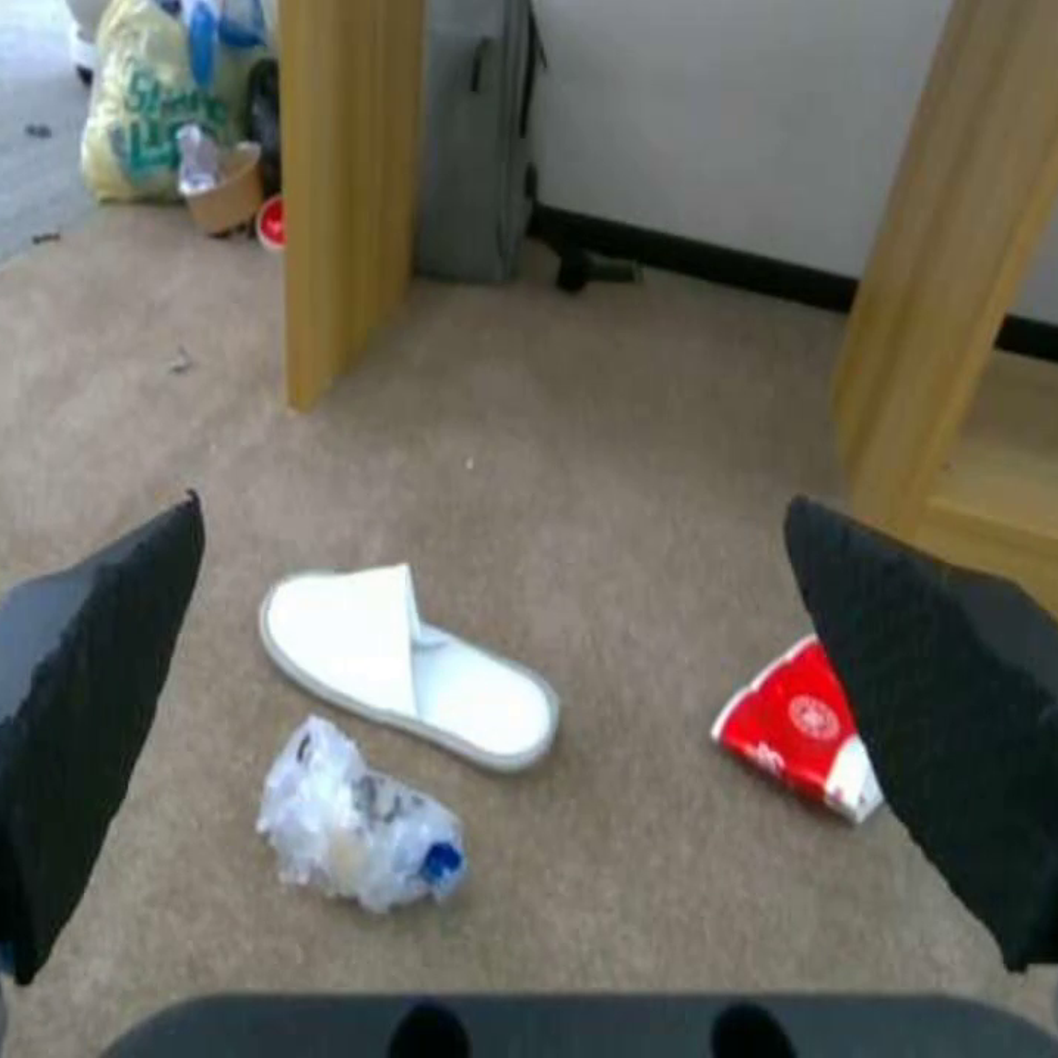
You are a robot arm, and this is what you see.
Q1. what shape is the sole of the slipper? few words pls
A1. Long oval with rounded ends

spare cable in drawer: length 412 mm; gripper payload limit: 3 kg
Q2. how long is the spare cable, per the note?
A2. The spare cable is 412 mm long.

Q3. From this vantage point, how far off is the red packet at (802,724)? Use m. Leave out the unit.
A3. 0.578

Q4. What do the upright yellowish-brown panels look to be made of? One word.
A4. Wood

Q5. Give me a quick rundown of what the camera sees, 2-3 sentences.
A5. Two dark gripper fingers frame a patch of beige carpet with a white slipper, a crumpled clear plastic bundle and a flattened red and white item on it. Behind them are light wood furniture panels, a grey case against a white wall, and a pile of bags and containers at the upper left.

